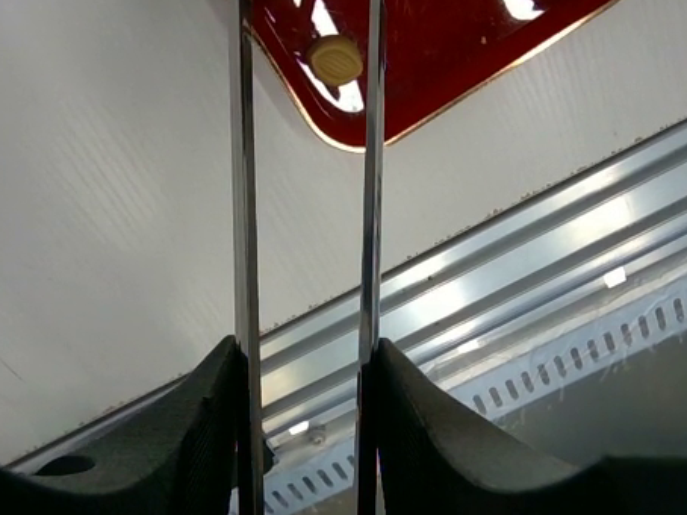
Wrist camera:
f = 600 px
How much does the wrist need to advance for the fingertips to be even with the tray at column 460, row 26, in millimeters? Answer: Roughly 180 millimeters.
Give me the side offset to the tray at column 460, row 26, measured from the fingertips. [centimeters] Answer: Right 7.0 centimeters.
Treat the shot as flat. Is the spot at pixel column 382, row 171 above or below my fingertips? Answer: Above.
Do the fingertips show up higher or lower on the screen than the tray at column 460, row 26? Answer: Lower.
